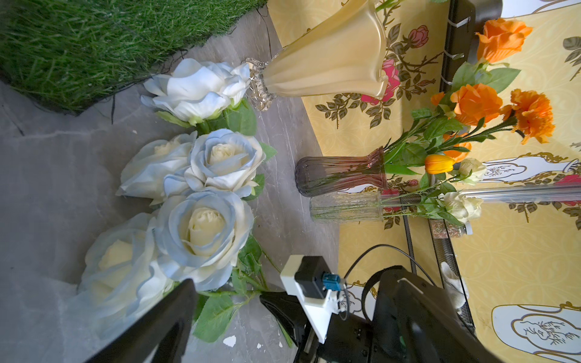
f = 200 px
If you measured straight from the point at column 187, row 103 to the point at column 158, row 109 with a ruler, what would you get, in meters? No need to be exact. roughly 0.06 meters
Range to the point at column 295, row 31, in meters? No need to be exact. roughly 0.54 meters
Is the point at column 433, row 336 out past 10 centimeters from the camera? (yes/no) no
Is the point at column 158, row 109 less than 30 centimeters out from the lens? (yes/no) yes
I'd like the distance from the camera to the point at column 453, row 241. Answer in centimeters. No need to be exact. roughly 78 centimeters
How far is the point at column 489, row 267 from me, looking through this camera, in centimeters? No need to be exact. roughly 69 centimeters
